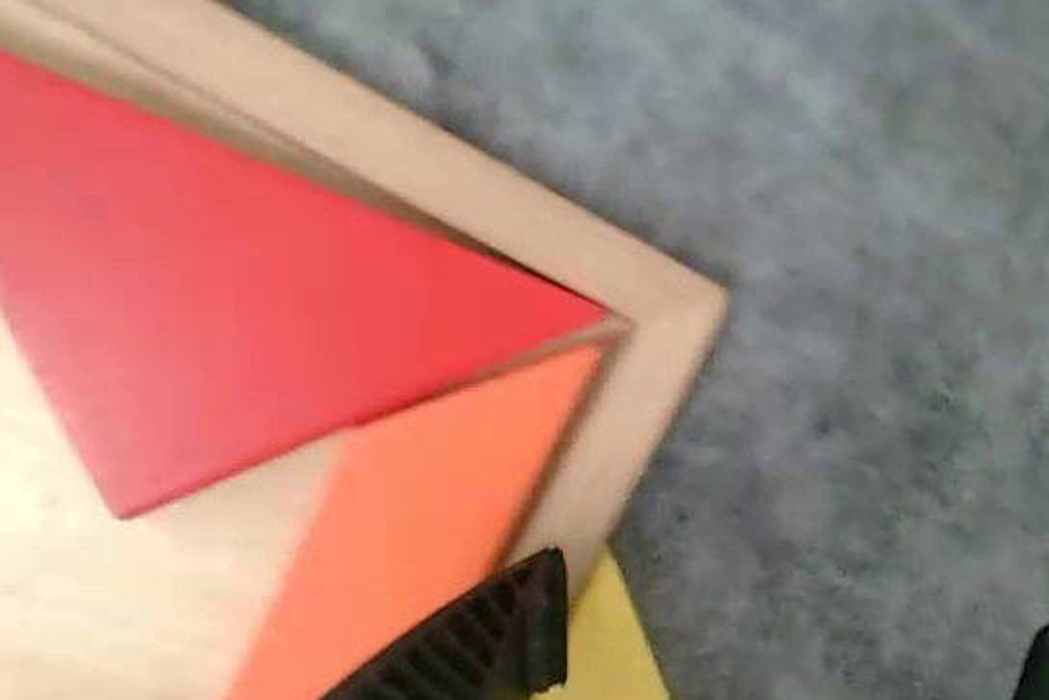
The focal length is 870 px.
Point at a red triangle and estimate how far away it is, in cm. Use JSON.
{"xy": [213, 311], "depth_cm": 11.0}
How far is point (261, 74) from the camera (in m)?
0.106
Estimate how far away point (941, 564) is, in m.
0.140
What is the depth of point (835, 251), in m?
0.129
